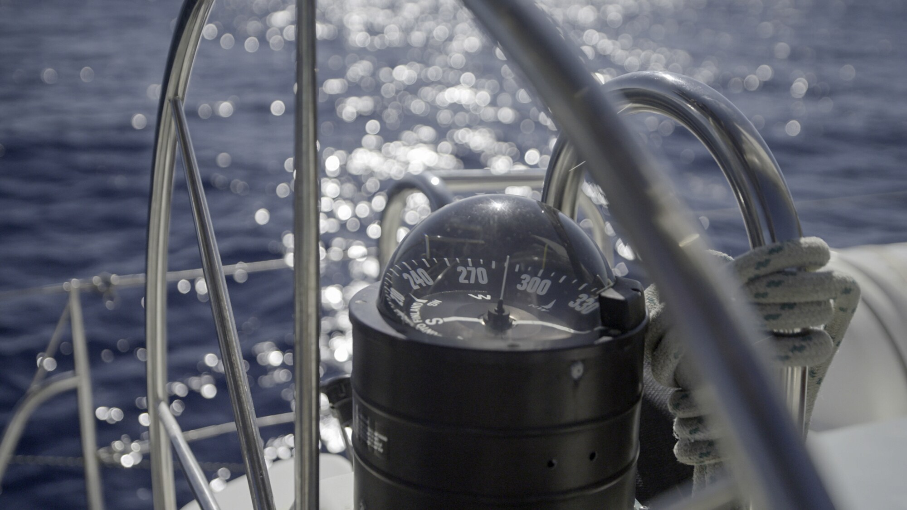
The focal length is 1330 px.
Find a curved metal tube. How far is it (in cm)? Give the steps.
Location: (722, 147)
Opposite edges: (624, 76), (803, 430)
Span in the image = √((803 - 624)² + (430 - 76)²) = 397 px
Real span ≈ 24.1 cm
Depth = focal length × real span / span in the image = 1330 × 24.1 / 397 = 80.7 cm
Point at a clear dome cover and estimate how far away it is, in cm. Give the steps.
Location: (495, 276)
Opposite edges: (382, 278), (611, 274)
Span in the image = √((611 - 382)² + (278 - 274)²) = 229 px
Real span ≈ 14.4 cm
Depth = focal length × real span / span in the image = 1330 × 14.4 / 229 = 83.6 cm
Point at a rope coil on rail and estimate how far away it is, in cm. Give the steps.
Location: (781, 313)
Opposite edges: (674, 453), (830, 253)
Span in the image = √((830 - 674)² + (453 - 253)²) = 254 px
Real span ≈ 14.9 cm
Depth = focal length × real span / span in the image = 1330 × 14.9 / 254 = 78.0 cm
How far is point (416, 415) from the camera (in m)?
0.811
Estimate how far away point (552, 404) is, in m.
0.794
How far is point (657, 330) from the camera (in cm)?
84.9
